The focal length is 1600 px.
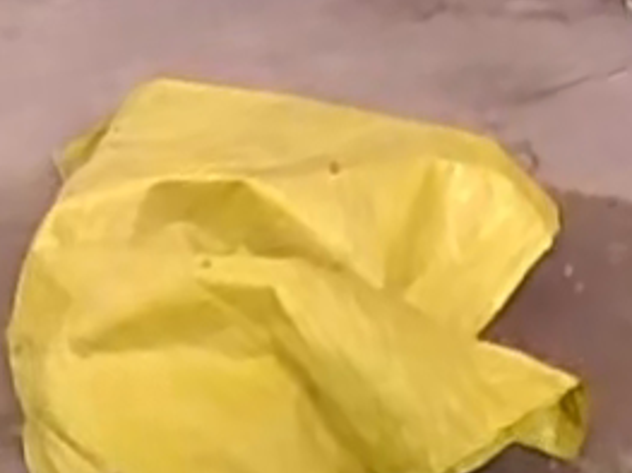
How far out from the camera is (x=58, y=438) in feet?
3.873

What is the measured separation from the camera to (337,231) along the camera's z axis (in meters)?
1.313

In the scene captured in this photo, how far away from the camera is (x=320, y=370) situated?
46.49 inches

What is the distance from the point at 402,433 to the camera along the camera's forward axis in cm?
114.9

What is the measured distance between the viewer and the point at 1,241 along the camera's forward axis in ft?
5.141

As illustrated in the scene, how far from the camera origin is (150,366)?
1173 millimetres

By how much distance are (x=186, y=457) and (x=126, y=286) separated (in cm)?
13.1

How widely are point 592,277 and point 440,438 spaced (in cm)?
42.0

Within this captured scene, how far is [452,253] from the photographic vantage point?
1364 mm

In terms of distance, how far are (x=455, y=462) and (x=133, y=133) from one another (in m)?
0.453

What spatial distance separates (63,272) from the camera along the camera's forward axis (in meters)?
1.223

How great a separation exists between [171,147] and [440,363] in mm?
319

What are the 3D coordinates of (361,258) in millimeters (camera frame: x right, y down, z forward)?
(37, 18, 1316)

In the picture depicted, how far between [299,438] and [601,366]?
0.328 m

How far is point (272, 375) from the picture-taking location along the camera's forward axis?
1186 mm

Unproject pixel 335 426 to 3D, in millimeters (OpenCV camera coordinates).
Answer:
(14, 139, 1181)

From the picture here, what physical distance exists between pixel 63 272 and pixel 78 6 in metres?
0.887

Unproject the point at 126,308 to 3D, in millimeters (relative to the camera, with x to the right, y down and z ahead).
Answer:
(-138, 52, 1164)
